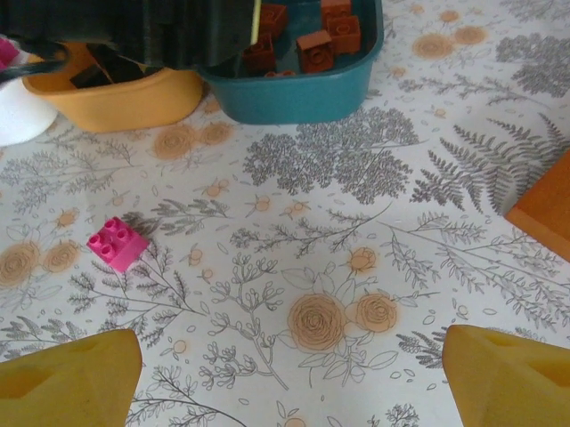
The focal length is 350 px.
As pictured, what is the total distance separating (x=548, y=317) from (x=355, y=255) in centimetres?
12.8

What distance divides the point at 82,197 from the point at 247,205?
0.160m

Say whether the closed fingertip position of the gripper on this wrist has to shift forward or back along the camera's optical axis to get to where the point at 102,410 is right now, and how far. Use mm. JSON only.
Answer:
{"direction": "back", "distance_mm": 17}

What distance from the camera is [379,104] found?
329mm

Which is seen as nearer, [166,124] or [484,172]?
[484,172]

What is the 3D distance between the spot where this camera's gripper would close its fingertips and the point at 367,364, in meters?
0.150

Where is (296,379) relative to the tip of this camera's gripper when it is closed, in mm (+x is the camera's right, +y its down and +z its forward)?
(4, 71, 130)

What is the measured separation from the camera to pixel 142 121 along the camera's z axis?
1.116ft

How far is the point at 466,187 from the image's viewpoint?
274 millimetres

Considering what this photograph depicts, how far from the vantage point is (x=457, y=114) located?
311 mm

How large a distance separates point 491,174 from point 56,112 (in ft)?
1.418

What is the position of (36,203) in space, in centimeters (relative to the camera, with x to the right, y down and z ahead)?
(-23.7, -0.9, 32.5)

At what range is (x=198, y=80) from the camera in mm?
339

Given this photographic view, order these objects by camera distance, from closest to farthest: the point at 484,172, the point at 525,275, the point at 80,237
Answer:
the point at 525,275, the point at 484,172, the point at 80,237

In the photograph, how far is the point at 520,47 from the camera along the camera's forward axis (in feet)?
1.121

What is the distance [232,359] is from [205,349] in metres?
0.021

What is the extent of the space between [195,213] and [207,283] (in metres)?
0.065

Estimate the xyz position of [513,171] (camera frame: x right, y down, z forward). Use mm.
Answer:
(181, -34, 275)

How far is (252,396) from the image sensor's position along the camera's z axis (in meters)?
0.221

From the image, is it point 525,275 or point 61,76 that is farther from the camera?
point 61,76

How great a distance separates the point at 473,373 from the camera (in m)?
0.081

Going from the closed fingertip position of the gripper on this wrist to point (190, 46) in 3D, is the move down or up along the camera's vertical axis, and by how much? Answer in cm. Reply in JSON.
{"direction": "up", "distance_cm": 13.4}

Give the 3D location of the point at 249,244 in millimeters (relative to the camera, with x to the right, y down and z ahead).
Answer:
(-30, 24, 275)

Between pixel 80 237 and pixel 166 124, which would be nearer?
pixel 80 237

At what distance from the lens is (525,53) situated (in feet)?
1.105

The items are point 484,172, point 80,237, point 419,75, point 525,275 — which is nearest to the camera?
point 525,275

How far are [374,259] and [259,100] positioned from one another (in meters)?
0.160
